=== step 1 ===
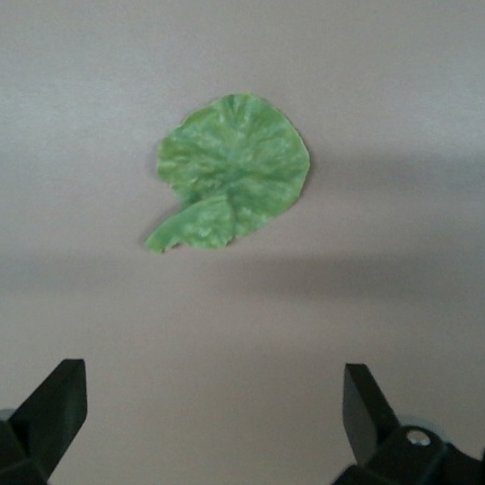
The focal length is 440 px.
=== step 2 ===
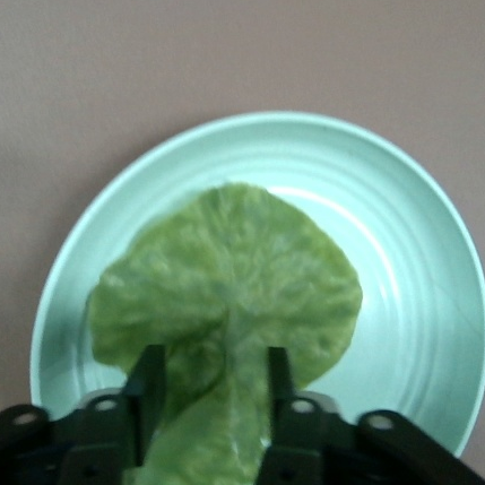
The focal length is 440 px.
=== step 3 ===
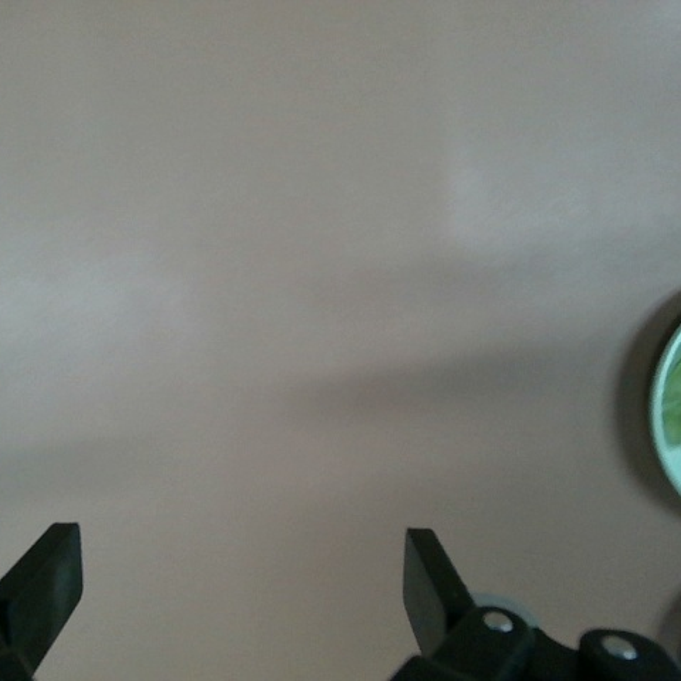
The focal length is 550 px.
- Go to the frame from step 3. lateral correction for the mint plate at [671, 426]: right
